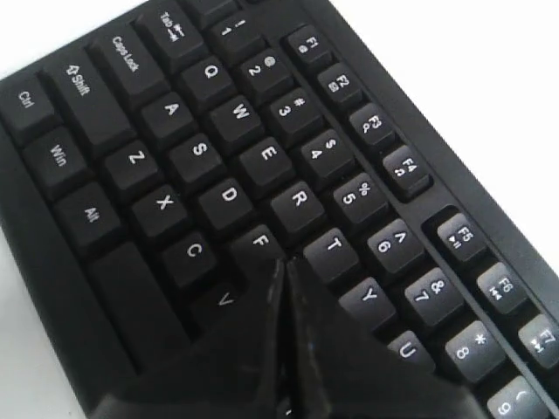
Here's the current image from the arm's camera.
point (100,209) depth from viewpoint (cm) = 14.1
point (395,224) depth estimate (cm) = 14.0
distance from point (191,18) to point (424,342) (cm) = 14.0
point (191,18) depth (from camera) (cm) = 16.4
distance from camera to point (424,342) (cm) = 13.3
